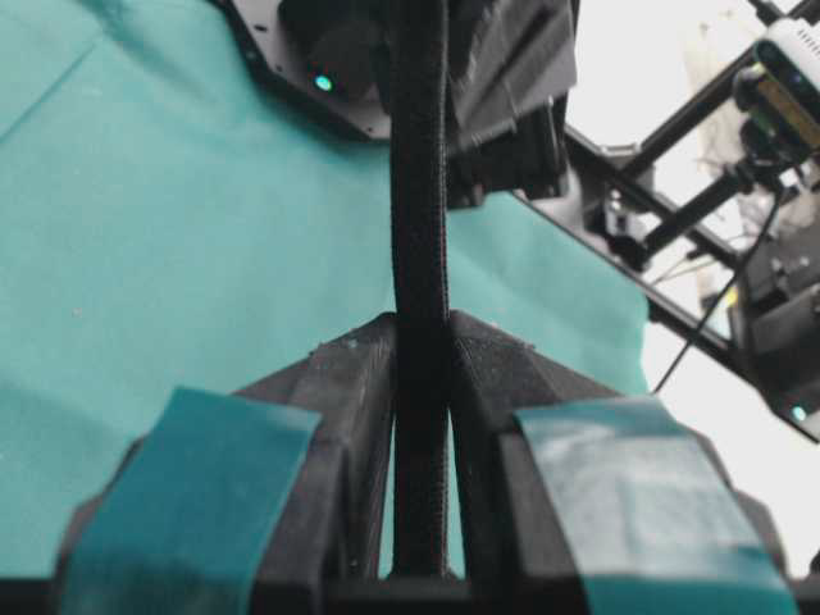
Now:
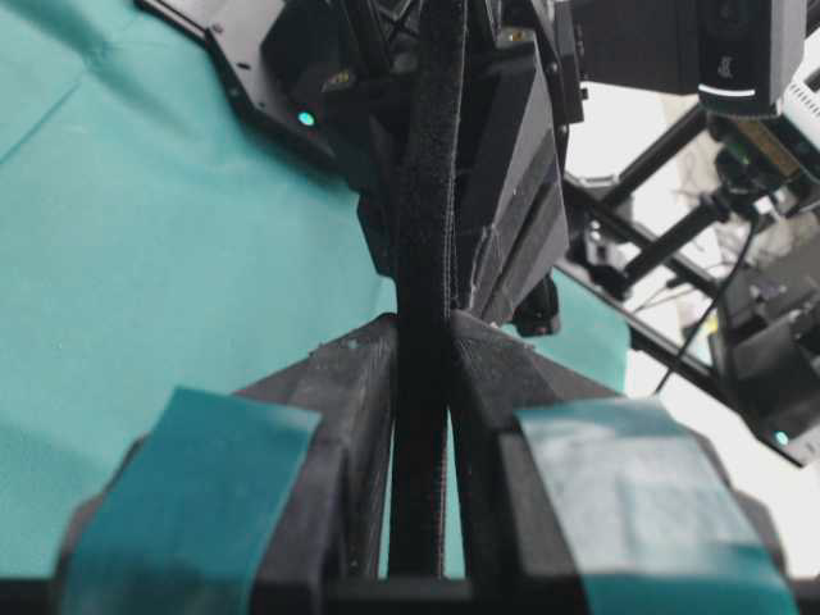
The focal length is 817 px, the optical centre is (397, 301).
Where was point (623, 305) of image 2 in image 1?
[642, 276]
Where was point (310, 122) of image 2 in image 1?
[328, 87]
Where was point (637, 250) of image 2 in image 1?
[657, 220]
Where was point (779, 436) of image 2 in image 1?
[797, 411]
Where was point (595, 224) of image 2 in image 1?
[615, 194]
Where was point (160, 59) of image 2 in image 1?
[176, 20]
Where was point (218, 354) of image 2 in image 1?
[232, 322]
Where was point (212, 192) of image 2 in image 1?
[227, 158]
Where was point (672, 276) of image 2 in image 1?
[692, 247]
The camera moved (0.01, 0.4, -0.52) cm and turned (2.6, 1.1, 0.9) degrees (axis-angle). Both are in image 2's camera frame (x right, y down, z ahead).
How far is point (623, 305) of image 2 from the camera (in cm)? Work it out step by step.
Match in image 1: (642, 276)
Lens distortion: small
With the camera's turn undone = (642, 276) rotated by (-2.6, -1.1, -0.9) degrees = (625, 309)
Shift in y = 309 - 305 = 4 px, too small to triangulate
Depth by eye: about 75.5 cm
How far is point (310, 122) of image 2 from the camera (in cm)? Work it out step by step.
Match in image 1: (328, 87)
Lens distortion: small
With the camera's turn undone = (328, 87) rotated by (-2.6, -1.1, -0.9) degrees = (310, 127)
Shift in y = 127 - 122 = 5 px, too small to triangulate
Depth by eye: about 59.8 cm
